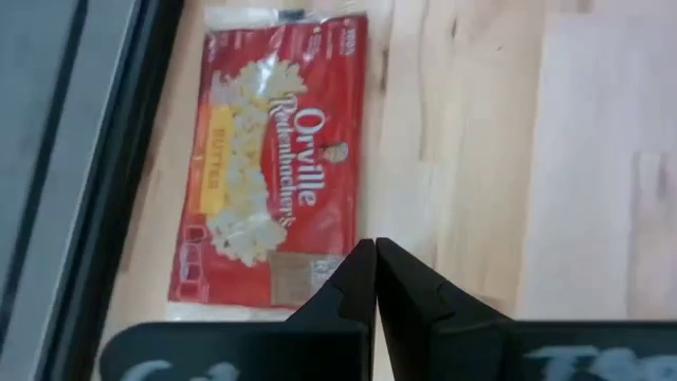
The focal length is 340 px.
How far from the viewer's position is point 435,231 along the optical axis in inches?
6.55

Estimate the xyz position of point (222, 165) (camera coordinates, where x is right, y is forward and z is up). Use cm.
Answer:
(-6.4, 18.5, 1.5)

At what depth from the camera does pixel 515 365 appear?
0.118ft

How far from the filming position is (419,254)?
0.166 metres

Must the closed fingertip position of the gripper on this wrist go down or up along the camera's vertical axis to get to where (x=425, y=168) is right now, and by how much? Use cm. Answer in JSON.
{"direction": "up", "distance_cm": 3.1}

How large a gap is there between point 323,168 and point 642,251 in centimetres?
14.4

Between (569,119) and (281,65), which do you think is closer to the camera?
(569,119)

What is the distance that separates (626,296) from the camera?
5.60 inches

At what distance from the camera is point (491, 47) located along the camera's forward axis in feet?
0.569

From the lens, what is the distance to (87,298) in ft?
0.643

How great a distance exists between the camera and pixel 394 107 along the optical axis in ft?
0.597

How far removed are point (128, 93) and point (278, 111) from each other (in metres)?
0.103

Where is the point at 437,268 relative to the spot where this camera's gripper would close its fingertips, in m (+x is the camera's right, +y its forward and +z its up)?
(0.036, 0.054, -0.017)

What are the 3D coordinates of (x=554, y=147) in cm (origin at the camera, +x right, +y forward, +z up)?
(9.9, 15.9, 2.1)

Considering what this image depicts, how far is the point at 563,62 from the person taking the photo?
163 mm

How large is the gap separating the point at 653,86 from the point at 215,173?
21.4 centimetres

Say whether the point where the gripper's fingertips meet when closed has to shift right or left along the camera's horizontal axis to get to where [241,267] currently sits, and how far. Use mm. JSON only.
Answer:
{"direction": "left", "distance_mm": 60}

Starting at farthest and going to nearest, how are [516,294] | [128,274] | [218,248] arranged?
[128,274], [218,248], [516,294]

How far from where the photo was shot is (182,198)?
8.08 inches

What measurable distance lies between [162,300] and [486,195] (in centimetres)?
18.7

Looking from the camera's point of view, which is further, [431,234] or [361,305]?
[431,234]

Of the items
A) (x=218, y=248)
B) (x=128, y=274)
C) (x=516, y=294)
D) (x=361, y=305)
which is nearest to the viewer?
(x=361, y=305)

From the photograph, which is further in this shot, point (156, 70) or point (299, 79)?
point (156, 70)

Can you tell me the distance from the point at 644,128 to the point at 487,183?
0.070 metres

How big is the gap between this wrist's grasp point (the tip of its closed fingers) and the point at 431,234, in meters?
0.066

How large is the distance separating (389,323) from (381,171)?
0.335 feet

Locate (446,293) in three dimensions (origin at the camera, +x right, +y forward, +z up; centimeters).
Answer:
(2.1, 6.8, -2.0)
